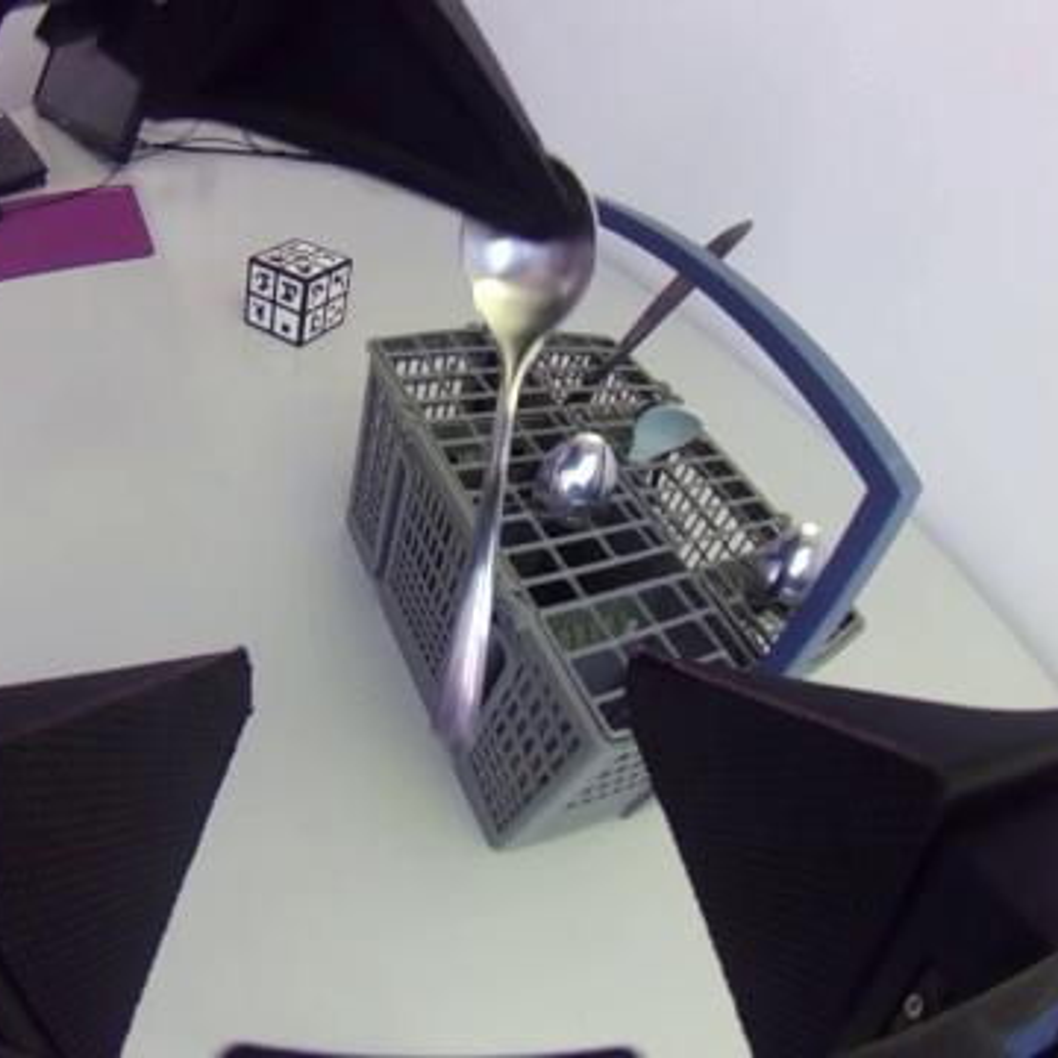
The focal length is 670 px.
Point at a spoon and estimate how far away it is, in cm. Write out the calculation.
Location: (574, 483)
Edge pixels: (547, 512), (605, 441)
Apparent size = √((605 - 547)² + (512 - 441)²) = 92 px
Actual size ≈ 3.3 cm
Depth = focal length · actual size / apparent size = 670 · 3.3 / 92 = 24.0 cm
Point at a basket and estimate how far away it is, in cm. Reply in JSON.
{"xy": [621, 586], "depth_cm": 23.1}
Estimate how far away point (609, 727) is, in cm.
18.6
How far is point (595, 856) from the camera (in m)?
0.265
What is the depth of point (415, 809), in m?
0.269
